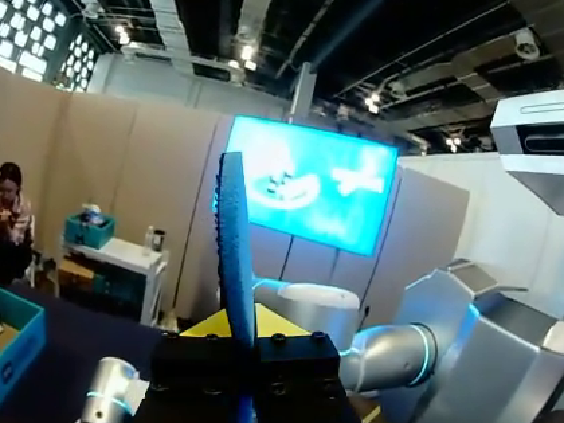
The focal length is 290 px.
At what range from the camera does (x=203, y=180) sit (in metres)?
2.170

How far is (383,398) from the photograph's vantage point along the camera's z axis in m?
0.497

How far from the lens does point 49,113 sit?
6.257 feet

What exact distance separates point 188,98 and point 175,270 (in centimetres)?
597.9

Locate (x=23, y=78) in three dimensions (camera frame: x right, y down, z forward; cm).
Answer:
(-222.7, -115.9, 149.0)

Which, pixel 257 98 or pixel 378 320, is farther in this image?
pixel 257 98

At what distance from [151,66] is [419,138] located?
7.926 metres

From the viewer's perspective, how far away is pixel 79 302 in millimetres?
1620

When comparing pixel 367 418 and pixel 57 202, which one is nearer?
pixel 367 418

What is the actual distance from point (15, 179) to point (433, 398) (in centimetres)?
216.6

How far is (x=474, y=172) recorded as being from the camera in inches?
100.81

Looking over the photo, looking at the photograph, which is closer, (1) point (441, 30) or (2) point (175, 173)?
(2) point (175, 173)

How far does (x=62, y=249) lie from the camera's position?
160.5 centimetres

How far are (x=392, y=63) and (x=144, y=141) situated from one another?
5.121 meters

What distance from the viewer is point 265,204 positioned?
174.5cm

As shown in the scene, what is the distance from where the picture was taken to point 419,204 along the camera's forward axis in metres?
2.307

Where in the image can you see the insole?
(232,258)

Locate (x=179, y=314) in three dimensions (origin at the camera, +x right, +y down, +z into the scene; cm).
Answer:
(-88.8, 93.3, 228.8)
